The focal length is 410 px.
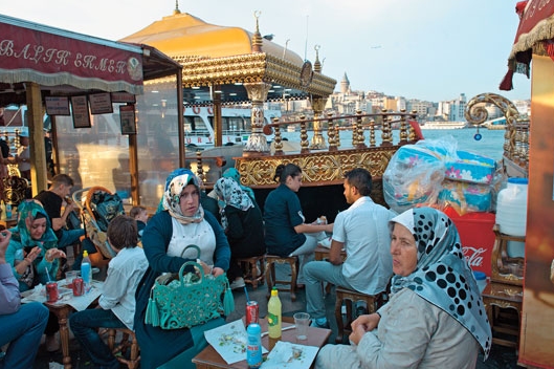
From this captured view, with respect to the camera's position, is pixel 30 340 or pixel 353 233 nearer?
pixel 30 340

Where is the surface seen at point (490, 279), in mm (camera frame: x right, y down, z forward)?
(1990, 882, 3818)

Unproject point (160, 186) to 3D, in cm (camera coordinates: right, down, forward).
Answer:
(-225, 3, 799)

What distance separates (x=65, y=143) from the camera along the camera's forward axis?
8951 mm

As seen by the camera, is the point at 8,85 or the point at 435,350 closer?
the point at 435,350

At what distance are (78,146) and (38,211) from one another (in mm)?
5223

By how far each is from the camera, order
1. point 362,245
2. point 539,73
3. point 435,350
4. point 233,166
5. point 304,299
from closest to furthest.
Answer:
1. point 435,350
2. point 539,73
3. point 362,245
4. point 304,299
5. point 233,166

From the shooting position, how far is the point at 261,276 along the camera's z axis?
5.60 m

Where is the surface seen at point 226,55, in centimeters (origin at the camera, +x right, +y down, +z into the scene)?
(-116, -298, 949)

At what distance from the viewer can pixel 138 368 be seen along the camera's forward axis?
349 cm

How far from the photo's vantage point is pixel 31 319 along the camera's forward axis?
9.88ft

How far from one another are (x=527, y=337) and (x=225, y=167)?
858 centimetres

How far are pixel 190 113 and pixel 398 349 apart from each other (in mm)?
25437

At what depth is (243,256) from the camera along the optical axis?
531 centimetres

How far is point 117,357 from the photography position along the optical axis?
351cm

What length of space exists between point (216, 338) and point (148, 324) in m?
0.53

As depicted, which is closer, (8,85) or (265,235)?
(265,235)

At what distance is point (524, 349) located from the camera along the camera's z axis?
314 cm

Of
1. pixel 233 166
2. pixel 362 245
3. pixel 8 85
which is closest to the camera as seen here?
pixel 362 245

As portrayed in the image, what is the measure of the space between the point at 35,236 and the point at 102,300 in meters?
1.39

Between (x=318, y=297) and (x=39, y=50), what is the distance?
4.37m

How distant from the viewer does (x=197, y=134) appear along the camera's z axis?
2611cm

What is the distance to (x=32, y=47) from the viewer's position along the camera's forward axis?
490 cm
